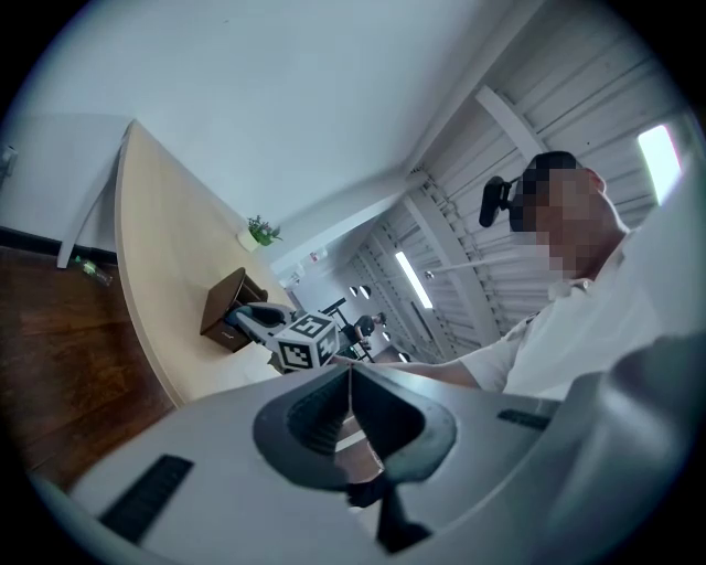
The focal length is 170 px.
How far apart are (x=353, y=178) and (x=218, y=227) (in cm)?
131.2

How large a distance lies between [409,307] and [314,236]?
10.467ft

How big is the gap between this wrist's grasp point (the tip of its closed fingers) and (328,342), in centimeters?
16.5

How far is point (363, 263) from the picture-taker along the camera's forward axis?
4308mm

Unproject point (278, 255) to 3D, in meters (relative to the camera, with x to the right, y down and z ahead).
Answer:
(-0.754, -0.271, 1.596)

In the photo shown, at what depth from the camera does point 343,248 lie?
13.088 feet

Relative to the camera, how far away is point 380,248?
388.4cm

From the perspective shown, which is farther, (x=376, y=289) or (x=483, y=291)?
(x=376, y=289)

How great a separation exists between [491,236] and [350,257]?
3.144 metres

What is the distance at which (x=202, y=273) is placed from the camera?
1.212 feet

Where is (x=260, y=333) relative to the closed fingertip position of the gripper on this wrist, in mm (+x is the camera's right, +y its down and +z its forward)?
(-170, 38, 155)

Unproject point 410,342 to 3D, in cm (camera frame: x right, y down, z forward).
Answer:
(154.3, 161.5, 416.2)

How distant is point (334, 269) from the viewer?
4.222 m

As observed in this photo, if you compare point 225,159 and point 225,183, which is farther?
point 225,183

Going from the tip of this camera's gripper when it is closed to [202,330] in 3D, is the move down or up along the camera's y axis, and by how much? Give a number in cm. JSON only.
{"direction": "down", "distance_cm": 4.6}

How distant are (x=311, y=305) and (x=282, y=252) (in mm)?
2693

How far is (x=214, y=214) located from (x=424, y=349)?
15.837ft

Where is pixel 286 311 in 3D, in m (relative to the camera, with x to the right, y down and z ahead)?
(-0.142, 0.063, 0.339)

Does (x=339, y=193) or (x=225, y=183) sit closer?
(x=225, y=183)

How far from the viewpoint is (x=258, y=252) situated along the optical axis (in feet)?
3.482

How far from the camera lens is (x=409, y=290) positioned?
393.4 centimetres

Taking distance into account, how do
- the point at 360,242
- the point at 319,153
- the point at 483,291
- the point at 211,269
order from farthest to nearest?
the point at 360,242, the point at 483,291, the point at 319,153, the point at 211,269

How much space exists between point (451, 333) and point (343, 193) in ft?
12.158

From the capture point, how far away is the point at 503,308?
1907mm

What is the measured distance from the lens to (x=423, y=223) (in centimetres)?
208.4

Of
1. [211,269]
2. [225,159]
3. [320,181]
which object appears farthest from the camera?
[320,181]

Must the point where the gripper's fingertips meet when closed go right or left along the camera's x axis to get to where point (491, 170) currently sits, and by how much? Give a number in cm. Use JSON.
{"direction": "right", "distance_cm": 135.1}
